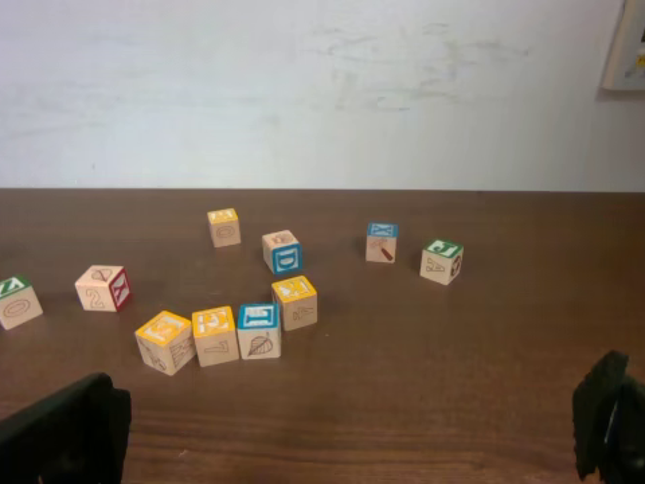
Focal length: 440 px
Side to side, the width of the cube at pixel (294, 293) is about 1.2 in.
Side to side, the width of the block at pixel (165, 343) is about 1.8 in.
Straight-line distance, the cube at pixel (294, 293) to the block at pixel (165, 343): 4.2 in.
